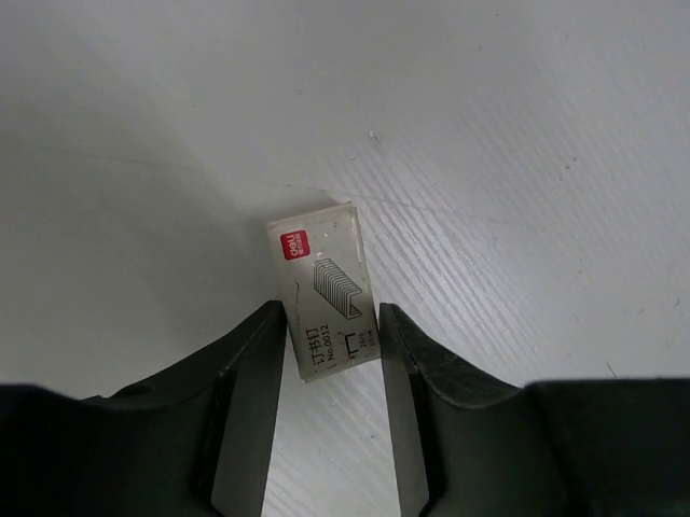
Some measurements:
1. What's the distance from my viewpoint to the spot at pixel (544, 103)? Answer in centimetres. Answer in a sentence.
The distance between the lens and the spot at pixel (544, 103) is 16.4 centimetres.
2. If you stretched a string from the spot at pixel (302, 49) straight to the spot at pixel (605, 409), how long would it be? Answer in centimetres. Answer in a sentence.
The distance from the spot at pixel (302, 49) to the spot at pixel (605, 409) is 14.2 centimetres.
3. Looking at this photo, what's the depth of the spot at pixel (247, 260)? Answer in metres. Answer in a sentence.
The spot at pixel (247, 260) appears at a camera distance of 0.148 metres.
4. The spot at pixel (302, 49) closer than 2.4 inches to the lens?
no
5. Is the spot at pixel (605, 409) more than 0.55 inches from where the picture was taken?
yes
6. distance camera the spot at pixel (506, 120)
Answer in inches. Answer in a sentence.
The camera is separated from the spot at pixel (506, 120) by 6.3 inches.
